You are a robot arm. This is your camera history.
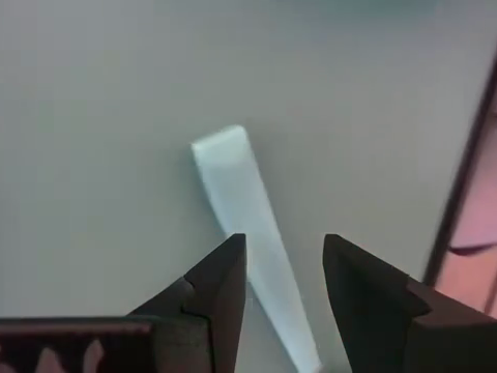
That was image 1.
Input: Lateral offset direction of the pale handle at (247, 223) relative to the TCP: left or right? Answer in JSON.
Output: {"value": "left"}
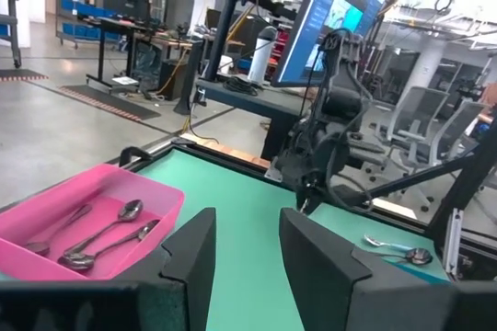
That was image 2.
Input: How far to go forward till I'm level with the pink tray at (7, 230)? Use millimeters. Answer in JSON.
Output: {"value_mm": 260}
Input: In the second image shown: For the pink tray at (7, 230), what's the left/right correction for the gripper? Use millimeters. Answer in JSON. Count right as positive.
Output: {"right_mm": -310}
